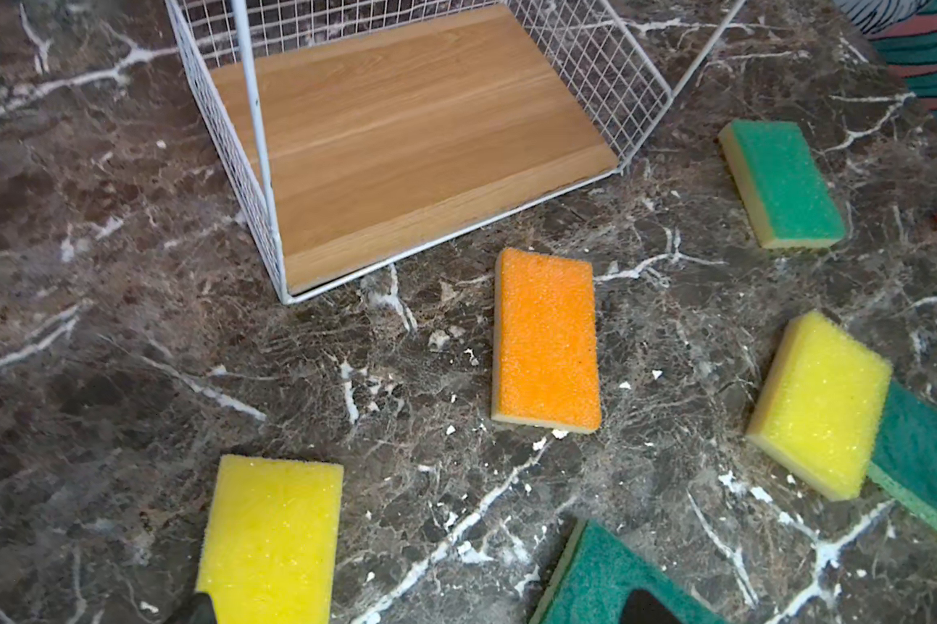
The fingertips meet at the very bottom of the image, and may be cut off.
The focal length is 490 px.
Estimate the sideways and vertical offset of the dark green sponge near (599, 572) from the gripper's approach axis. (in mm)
Right 110 millimeters, down 151 millimeters.
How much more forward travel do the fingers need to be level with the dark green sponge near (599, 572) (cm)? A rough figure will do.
13 centimeters.
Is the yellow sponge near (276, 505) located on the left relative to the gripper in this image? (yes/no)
Yes.
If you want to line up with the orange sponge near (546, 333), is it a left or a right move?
Right.
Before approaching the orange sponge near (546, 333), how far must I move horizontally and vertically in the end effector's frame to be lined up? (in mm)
Right 94 millimeters, down 59 millimeters.
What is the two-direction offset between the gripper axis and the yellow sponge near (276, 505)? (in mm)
Left 73 millimeters, down 109 millimeters.
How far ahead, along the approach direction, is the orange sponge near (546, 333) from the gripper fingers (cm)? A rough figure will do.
24 centimeters.
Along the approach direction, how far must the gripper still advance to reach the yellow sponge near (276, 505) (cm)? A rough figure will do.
14 centimeters.
